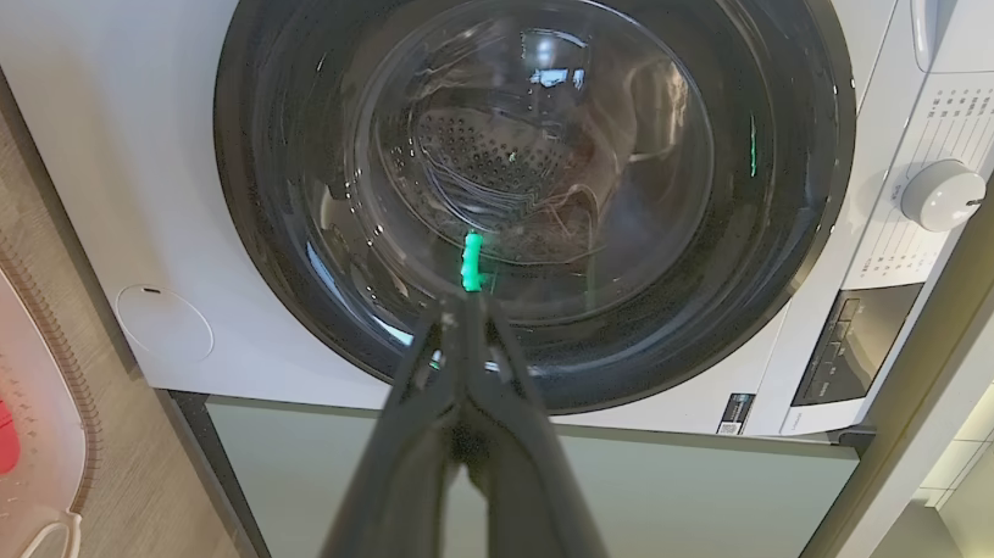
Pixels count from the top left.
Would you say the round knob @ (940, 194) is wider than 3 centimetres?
Yes.

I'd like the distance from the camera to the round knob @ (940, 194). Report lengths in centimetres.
Approx. 42.3 centimetres.

